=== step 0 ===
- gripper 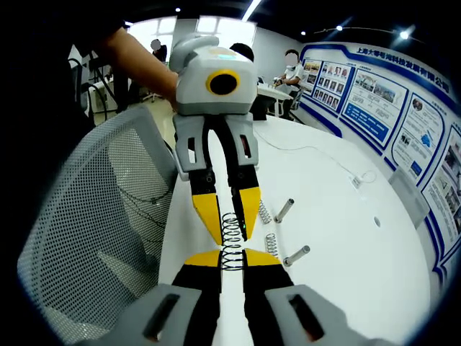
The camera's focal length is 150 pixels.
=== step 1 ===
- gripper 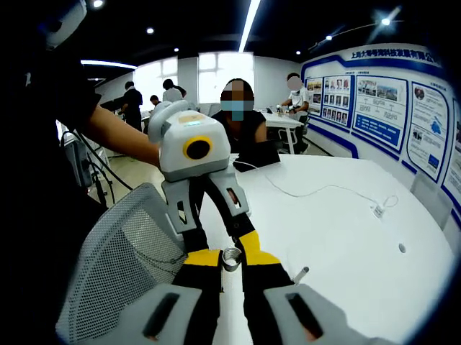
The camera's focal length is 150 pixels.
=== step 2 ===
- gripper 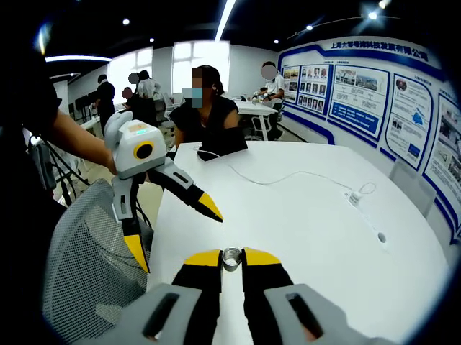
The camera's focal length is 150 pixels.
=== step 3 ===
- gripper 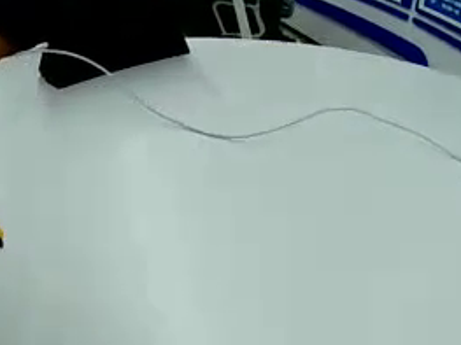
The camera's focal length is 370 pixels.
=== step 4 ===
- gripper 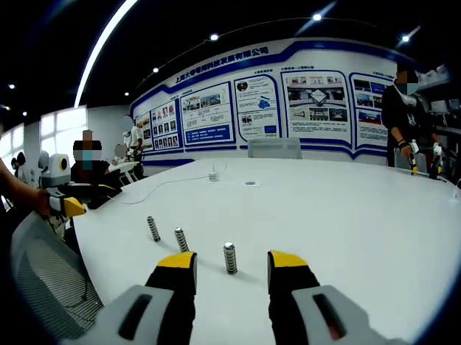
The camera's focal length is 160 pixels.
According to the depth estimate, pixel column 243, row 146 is 248.6cm from the camera.
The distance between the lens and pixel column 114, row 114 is 358.8cm.
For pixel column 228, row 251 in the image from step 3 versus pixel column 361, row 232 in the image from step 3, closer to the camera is pixel column 228, row 251 in the image from step 3.
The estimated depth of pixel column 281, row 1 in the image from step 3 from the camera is 232.6cm.
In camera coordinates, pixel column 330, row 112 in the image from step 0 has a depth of 244.4cm.
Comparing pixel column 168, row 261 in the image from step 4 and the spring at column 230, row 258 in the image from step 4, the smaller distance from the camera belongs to pixel column 168, row 261 in the image from step 4.
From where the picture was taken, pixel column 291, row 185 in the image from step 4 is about 54.8cm away.
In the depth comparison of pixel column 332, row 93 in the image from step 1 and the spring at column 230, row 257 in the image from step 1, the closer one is the spring at column 230, row 257 in the image from step 1.
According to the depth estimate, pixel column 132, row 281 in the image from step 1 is 17.1cm from the camera.
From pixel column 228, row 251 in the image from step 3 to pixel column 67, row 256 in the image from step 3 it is 10.7cm.
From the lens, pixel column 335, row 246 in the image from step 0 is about 24.3cm away.
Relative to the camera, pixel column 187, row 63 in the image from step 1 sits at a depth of 348.3cm.
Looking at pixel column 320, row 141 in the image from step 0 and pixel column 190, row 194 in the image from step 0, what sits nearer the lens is pixel column 190, row 194 in the image from step 0.
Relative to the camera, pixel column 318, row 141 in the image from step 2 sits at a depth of 270.4cm.
